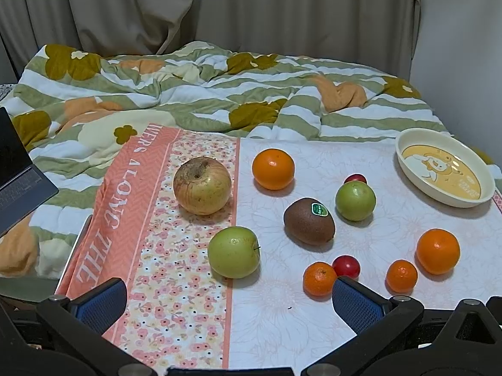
Input: Relative to the green sticker, tell me if the green apple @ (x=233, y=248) is right or left in the image.
Output: left
Input: For the green apple to reach the orange @ (x=273, y=166), which vertical direction in the image does it need to move?
Output: up
Input: Is the green apple under 130 mm wide? True or false?
Output: true
Input: Does the orange @ (x=273, y=166) span less than 100 mm in width? True or false?
Output: true
